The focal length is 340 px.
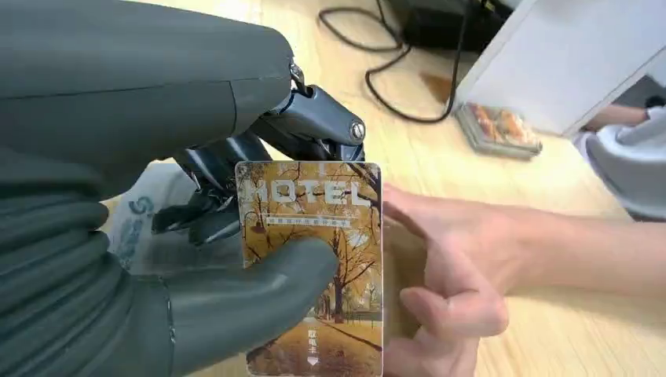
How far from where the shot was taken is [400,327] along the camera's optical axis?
194 millimetres

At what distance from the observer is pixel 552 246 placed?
189 millimetres

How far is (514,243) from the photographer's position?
0.184 m

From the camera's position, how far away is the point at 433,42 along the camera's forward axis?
1.323 ft

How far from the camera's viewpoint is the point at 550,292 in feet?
0.772

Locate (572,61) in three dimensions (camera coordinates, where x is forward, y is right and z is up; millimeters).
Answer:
(304, 217, 116)

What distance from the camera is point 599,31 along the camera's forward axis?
28.1cm

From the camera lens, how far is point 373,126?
0.943 ft

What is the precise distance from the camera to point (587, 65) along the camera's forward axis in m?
0.308

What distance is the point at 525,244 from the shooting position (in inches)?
7.32

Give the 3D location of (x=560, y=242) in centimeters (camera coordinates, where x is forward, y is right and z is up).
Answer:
(19.0, 12.8, -2.9)
